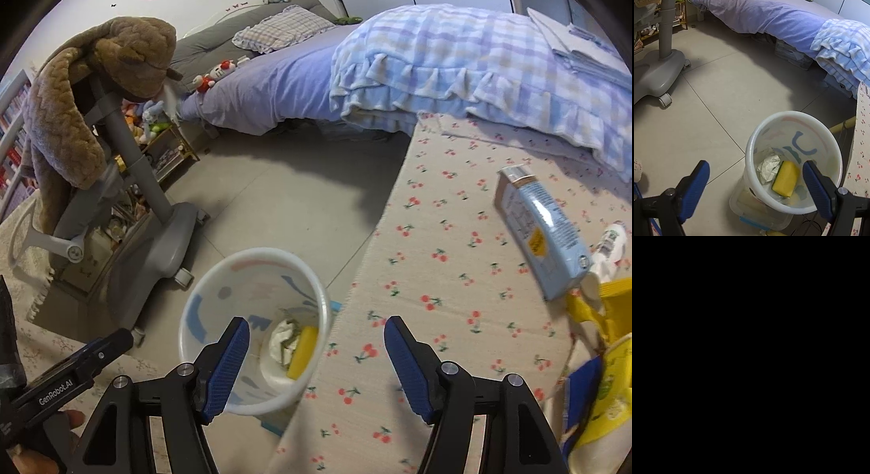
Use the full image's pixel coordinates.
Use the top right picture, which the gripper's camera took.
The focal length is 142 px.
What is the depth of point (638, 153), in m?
0.444
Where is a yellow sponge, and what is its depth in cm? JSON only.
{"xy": [786, 181], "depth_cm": 33.5}
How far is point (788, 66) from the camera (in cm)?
87.5
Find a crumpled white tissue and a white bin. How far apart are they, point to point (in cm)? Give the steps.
Crumpled white tissue: at (768, 165), depth ≈ 34.3 cm
White bin: at (794, 119), depth ≈ 27.4 cm
Offset across the image ≈ 12.0 cm
Depth offset = 34.3 - 27.4 = 6.9 cm
Distance = sqrt(offset across the image^2 + depth offset^2) = sqrt(12.0^2 + 6.9^2) = 13.8 cm
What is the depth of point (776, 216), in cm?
32.5
